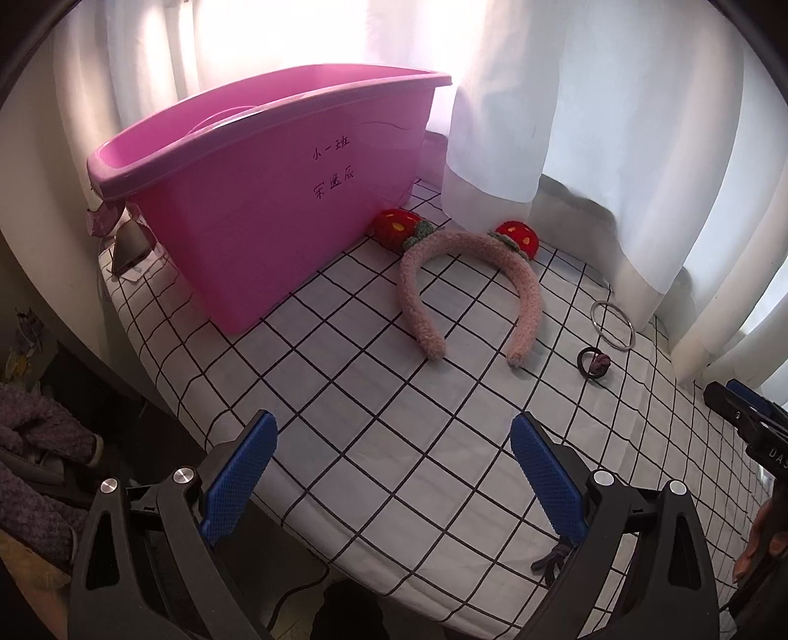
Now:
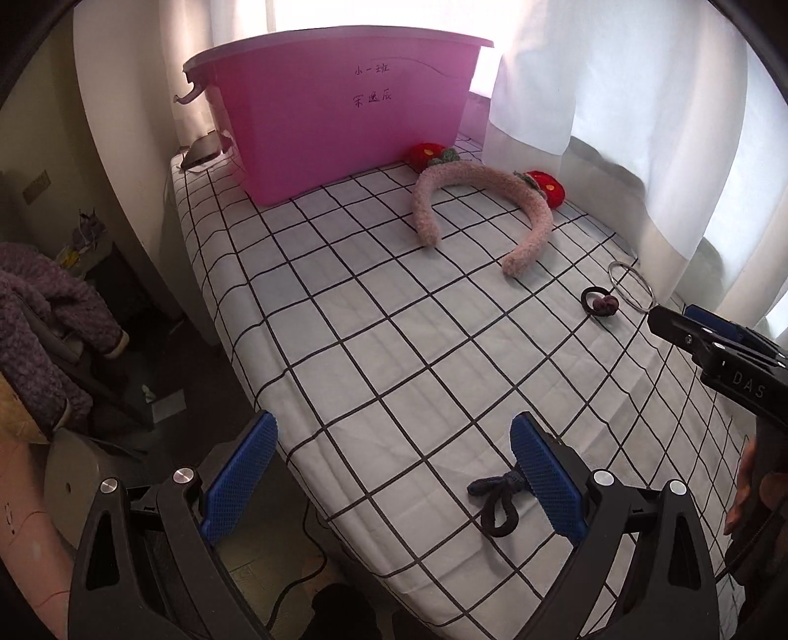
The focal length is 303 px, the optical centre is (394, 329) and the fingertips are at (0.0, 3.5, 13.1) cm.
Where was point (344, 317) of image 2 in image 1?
[383, 467]
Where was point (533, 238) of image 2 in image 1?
[531, 320]
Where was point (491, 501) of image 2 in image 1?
[549, 570]
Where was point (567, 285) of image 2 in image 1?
[563, 353]
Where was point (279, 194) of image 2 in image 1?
[247, 317]
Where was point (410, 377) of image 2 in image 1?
[463, 504]
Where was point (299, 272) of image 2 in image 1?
[315, 425]
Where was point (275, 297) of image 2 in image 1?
[306, 463]
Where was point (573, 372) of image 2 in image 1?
[585, 443]
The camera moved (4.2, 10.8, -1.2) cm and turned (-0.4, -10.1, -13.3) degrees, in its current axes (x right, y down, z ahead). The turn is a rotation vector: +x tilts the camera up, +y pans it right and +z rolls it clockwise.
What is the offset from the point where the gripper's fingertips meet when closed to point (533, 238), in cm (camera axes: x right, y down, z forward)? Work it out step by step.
In image 1: (531, 320)
Lens distortion: too large to triangulate
Estimated depth ≈ 24.7 cm
Right of the camera ≈ 12.7 cm
Down from the camera ≈ -8.4 cm
Offset = (right, down, depth) - fingertips = (12.7, -8.4, 24.7) - (0.0, 3.5, 13.1) = (12.7, -11.9, 11.6) cm
Between the fingers? no
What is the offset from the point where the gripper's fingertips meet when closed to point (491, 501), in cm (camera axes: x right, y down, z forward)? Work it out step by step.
In image 1: (549, 570)
Lens distortion: too large to triangulate
Estimated depth ≈ 14.3 cm
Right of the camera ≈ 5.4 cm
Down from the camera ≈ 9.6 cm
Offset = (right, down, depth) - fingertips = (5.4, 9.6, 14.3) - (0.0, 3.5, 13.1) = (5.4, 6.1, 1.2) cm
Between the fingers? no
